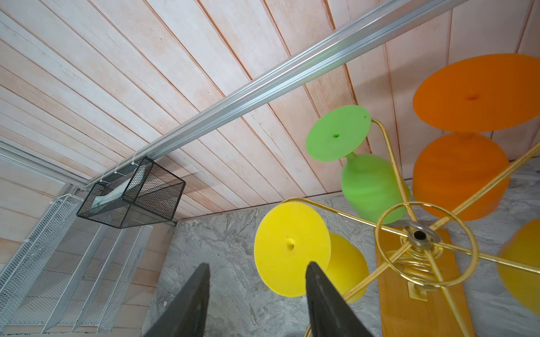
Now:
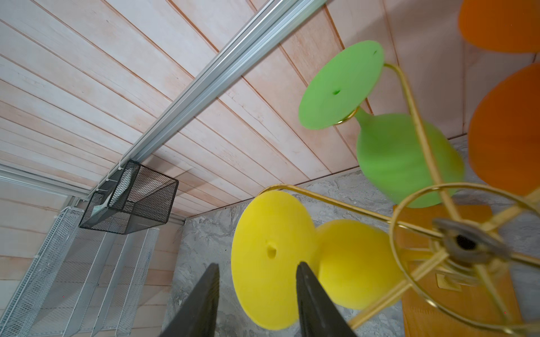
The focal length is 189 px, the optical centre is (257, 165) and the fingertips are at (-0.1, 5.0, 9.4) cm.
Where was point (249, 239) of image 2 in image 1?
[271, 234]
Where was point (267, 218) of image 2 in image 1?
[288, 219]
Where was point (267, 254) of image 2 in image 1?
[287, 247]
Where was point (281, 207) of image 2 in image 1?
[300, 212]
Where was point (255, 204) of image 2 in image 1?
[278, 207]
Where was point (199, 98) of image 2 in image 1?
[229, 114]
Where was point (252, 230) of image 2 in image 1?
[274, 228]
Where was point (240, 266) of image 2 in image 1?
[262, 255]
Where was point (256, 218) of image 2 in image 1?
[277, 218]
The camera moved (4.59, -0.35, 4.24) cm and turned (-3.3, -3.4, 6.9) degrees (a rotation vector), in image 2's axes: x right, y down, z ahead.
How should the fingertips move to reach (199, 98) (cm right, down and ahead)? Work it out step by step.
Match in image 1: (229, 114)
Lens distortion: small
With the camera's turn undone = (229, 114) rotated by (3.3, 3.4, -6.9) degrees = (233, 106)
Shift in x = 233 − 199 = 34 px
Pixels from centre = 233 − 257 = -24 px
Depth = (focal length × move right − pixels from centre × move ahead) / shift = (189 × 4.59 − (-24) × 4.24) / 34 = (867.51 − (-101.76)) / 34 = 969.27 / 34 = 28.5 cm
Right of the camera ≈ -8.6 cm
Down from the camera ≈ -9.5 cm
Offset = (right, down, depth) − fingertips = (-8.6, -9.5, 28.5) − (-0.1, 5.0, 9.4) = (-8.5, -14.5, 19.1) cm
Between the fingers? no
